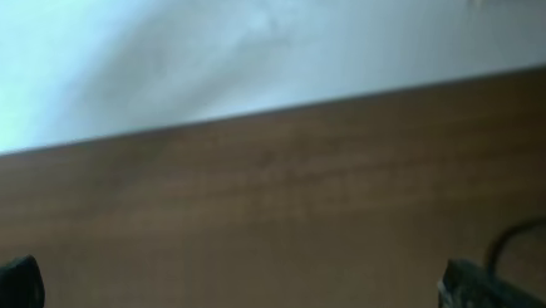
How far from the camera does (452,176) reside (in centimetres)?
47.0

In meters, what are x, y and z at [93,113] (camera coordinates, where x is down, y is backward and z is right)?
(-0.055, -0.538, -0.246)

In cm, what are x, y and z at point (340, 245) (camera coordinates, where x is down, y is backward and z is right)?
(10.0, -46.3, 7.4)

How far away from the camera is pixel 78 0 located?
14.18 inches

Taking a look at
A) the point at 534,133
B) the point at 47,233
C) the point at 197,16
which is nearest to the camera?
the point at 197,16

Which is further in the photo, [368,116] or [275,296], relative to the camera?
[368,116]

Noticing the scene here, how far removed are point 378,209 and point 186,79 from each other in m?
0.269

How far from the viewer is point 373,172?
0.490 meters

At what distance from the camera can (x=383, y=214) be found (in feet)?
1.534

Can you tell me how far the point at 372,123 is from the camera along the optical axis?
1.692 feet

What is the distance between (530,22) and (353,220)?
0.279 metres

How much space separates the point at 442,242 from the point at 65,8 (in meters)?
0.446

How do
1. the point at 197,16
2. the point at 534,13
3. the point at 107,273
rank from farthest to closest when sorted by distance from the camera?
the point at 107,273, the point at 534,13, the point at 197,16

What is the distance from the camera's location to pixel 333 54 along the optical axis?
458mm

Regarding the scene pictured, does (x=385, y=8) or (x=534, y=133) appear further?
(x=534, y=133)

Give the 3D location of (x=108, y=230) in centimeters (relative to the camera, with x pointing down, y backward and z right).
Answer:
(10.1, -52.7, -21.6)

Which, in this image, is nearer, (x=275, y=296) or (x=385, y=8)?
(x=385, y=8)

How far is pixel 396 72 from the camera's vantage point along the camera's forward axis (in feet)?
1.629

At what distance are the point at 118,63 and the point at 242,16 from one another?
15.7cm

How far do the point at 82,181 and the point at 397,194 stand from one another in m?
0.424

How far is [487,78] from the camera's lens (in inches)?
20.12

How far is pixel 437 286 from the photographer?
1.406 feet

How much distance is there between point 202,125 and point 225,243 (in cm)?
17.1
